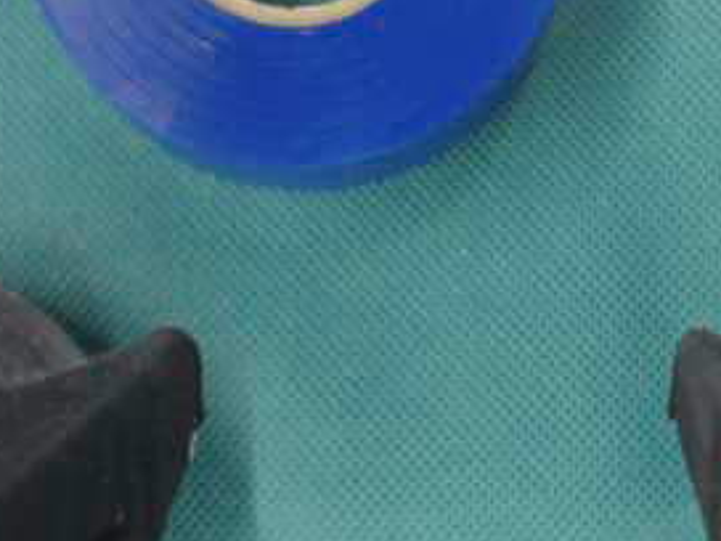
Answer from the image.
(1) Work out how far pixel 49,449 is from the camera's viewpoint. Report lengths in cm. Answer in a sentence.
Solution: Pixel 49,449 lies at roughly 11.7 centimeters from the camera.
(2) From the camera, how far is pixel 573,163? Report lengths in cm. Answer in a sentence.
Solution: The scene depth at pixel 573,163 is 24.2 centimeters.
(3) Find the depth of pixel 396,415. Report lengths in cm. Answer in a sentence.
Solution: The range from the camera to pixel 396,415 is 23.8 centimeters.
(4) Give me the depth of pixel 197,38. Report lengths in cm. Answer in a sentence.
Solution: Seen from the camera, pixel 197,38 lies at a depth of 23.0 centimeters.
(5) how far away is pixel 565,322 from pixel 49,449
Report lengths in cm. Answer in a sentence.
Solution: The segment joining pixel 49,449 and pixel 565,322 has a length of 13.1 centimeters.
(6) what depth is pixel 565,322 at
Report lengths in cm. Answer in a sentence.
Solution: Pixel 565,322 is at a depth of 23.9 centimeters.
